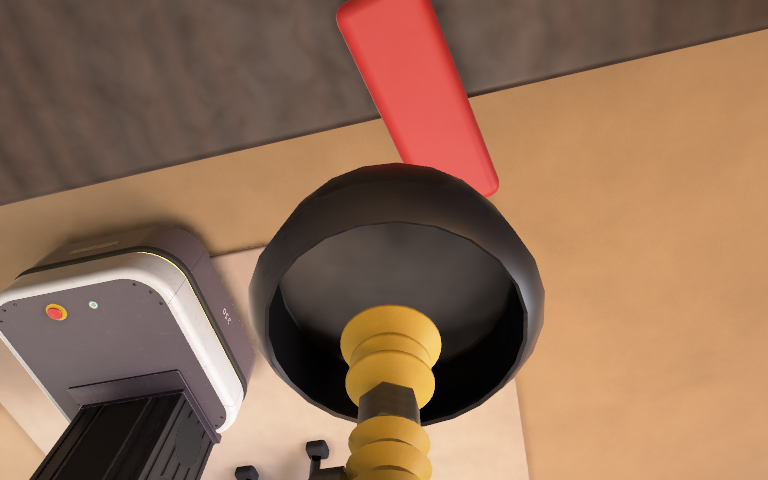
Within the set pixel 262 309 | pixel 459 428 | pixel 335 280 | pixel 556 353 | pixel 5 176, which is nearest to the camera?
pixel 262 309

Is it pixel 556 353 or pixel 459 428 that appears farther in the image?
pixel 459 428

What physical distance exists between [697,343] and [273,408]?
4.414ft

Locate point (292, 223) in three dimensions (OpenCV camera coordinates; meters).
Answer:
(-0.021, -0.004, 0.110)

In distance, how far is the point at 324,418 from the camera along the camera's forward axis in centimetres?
161.7

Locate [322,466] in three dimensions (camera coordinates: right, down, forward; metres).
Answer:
(-0.223, 0.820, 1.738)

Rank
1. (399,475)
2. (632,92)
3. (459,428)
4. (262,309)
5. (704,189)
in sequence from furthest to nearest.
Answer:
(459,428) → (704,189) → (632,92) → (262,309) → (399,475)

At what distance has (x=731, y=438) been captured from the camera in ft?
5.393

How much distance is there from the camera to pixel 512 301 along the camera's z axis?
0.453 ft

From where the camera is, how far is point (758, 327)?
1413mm

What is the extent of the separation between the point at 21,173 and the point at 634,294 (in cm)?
141.7

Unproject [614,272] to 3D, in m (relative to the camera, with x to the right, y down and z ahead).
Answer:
(0.640, 0.090, 1.333)

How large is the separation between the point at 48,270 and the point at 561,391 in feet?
4.923

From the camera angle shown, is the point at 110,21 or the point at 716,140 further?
the point at 716,140

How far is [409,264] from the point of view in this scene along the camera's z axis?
0.136m

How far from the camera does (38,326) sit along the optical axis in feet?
3.774

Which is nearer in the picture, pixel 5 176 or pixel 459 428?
pixel 5 176

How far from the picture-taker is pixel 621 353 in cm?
147.3

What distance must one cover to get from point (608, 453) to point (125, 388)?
157.3cm

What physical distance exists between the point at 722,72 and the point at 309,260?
4.189ft

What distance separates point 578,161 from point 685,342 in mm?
712

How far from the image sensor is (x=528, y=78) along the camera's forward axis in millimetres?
363

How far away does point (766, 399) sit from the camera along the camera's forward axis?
1552 millimetres
